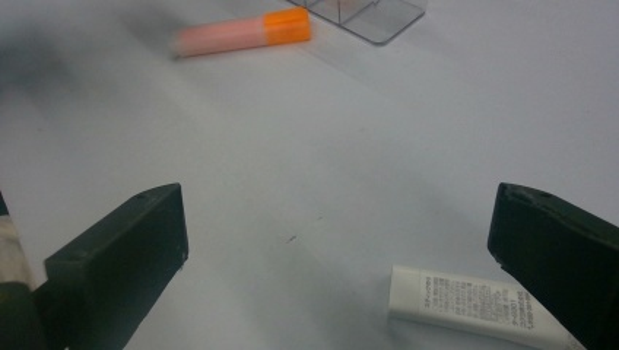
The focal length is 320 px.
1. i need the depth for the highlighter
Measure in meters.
0.251 metres
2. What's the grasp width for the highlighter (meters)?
0.022 metres
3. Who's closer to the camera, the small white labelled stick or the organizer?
the small white labelled stick
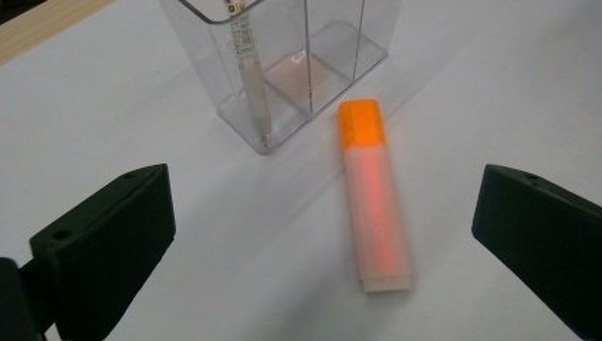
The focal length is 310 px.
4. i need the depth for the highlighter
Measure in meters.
0.166 metres
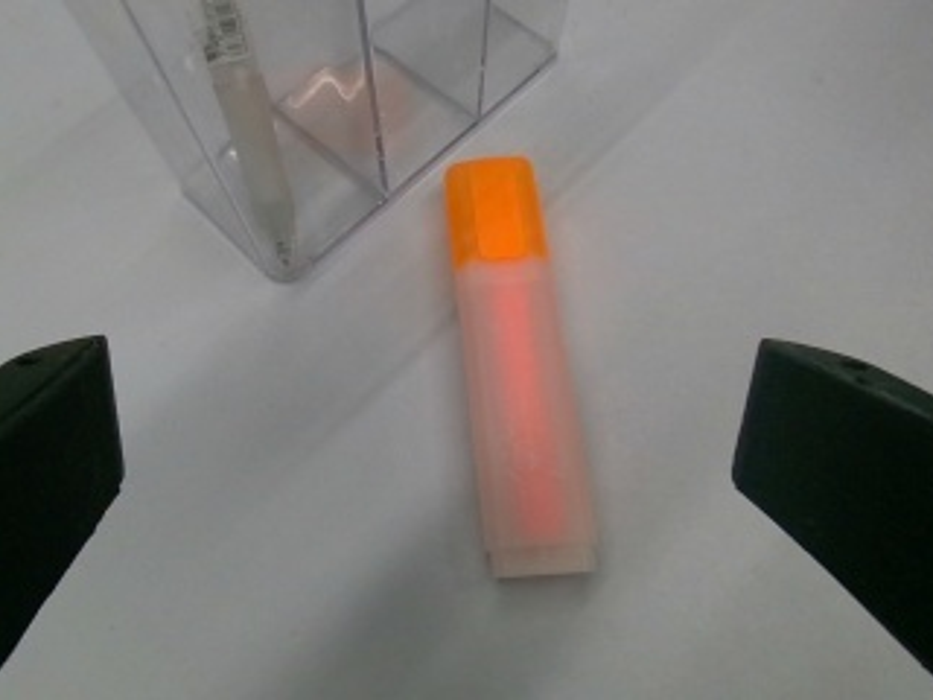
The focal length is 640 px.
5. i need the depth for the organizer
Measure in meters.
0.152 metres
